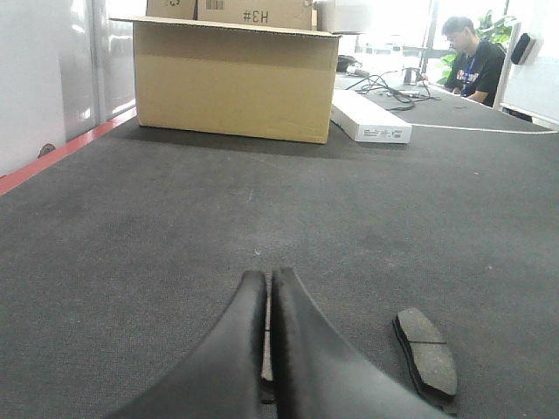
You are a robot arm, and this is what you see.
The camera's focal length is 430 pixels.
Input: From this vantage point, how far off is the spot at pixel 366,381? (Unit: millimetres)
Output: 71
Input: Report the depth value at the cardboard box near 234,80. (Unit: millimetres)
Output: 975
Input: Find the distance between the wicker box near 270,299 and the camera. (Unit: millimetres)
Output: No wicker box in this image
